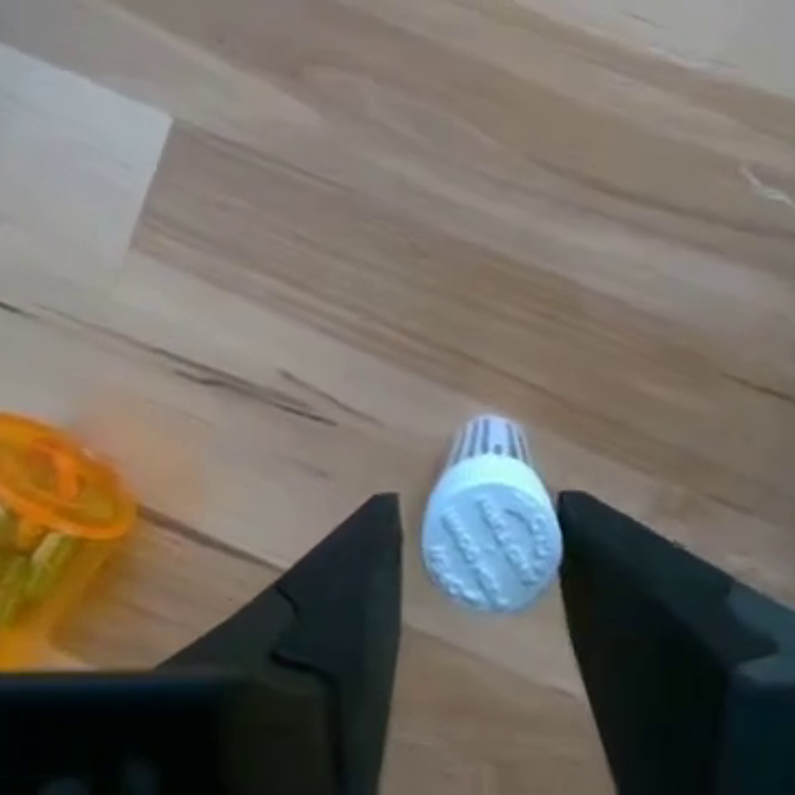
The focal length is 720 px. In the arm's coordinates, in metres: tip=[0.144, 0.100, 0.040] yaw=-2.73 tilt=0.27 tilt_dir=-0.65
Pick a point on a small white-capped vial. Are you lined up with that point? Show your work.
Small white-capped vial: pixel (491, 537)
Going straight down, the gripper lands at: (491, 522)
Gap right in the picture ≈ 0.001 m
Gap up in the picture ≈ 0.002 m
Picture right, in the arm's axes = (cos(yaw), sin(yaw)) = (cos(-2.73), sin(-2.73)) = (-0.916, -0.400)
Picture up, in the arm's axes = (-sin(yaw), cos(yaw)) = (0.400, -0.916)
Move = gap right · picture right + gap up · picture up = 0.001 · (-0.916, -0.400) + 0.002 · (0.400, -0.916) = (0.000, -0.002) m
New position = tip + move = (0.144, 0.100) + (0.000, -0.002) = (0.144, 0.098) m
Length of the move = √(0.000² + (-0.002)²) = 0.002 m
Lined up (within 0.02 m)? 0.002 < 0.02, so yes
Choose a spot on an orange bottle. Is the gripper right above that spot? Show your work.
Orange bottle: pixel (1, 550)
Going straight down, the gripper lands at: (491, 522)
Gap right in the picture ≈ -0.109 m
Gap up in the picture ≈ -0.020 m
Picture right, in the arm's axes = (cos(yaw), sin(yaw)) = (cos(-2.73), sin(-2.73)) = (-0.916, -0.400)
Picture up, in the arm's axes = (-sin(yaw), cos(yaw)) = (0.400, -0.916)
Move = gap right · picture right + gap up · picture up = -0.109 · (-0.916, -0.400) + (-0.020) · (0.400, -0.916) = (0.092, 0.062) m
New position = tip + move = (0.144, 0.100) + (0.092, 0.062) = (0.236, 0.162) m
Length of the move = √(0.092² + 0.062²) = 0.111 m
Lined up (within 0.02 m)? 0.111 ≥ 0.02, so no
